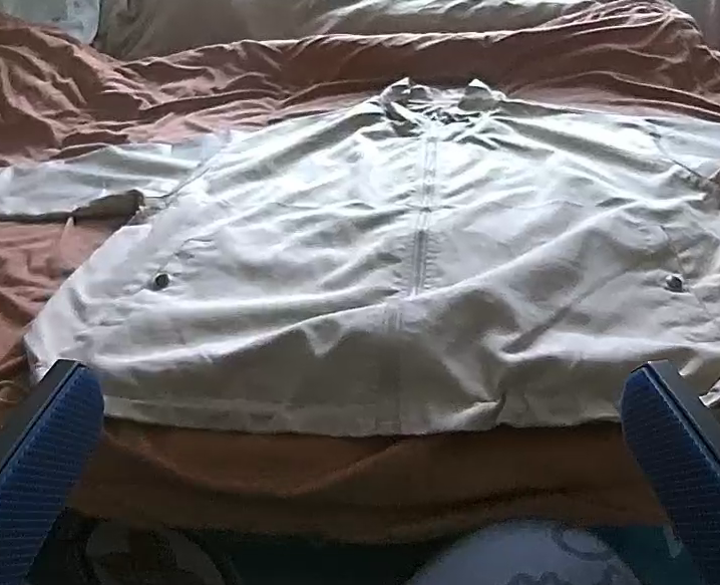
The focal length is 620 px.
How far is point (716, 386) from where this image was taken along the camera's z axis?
0.359 m

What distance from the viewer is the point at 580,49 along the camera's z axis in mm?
1021

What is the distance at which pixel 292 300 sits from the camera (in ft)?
1.648

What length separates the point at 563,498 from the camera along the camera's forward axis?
1.219 ft

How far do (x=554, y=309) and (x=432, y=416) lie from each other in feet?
0.413

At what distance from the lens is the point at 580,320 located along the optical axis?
16.87 inches

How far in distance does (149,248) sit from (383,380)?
1.040ft

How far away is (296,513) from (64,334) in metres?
0.236

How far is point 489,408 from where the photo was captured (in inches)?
14.87

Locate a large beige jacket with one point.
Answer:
(421, 274)

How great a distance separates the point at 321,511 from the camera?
0.391 meters

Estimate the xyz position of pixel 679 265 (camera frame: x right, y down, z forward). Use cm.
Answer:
(27.8, -1.5, 49.0)

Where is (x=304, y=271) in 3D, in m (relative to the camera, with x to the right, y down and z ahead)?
(-0.049, -0.018, 0.547)

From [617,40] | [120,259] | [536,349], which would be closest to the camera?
[536,349]

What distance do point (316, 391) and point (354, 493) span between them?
75mm

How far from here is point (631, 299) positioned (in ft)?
1.486

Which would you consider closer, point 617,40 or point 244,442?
point 244,442

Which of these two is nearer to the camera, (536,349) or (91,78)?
(536,349)
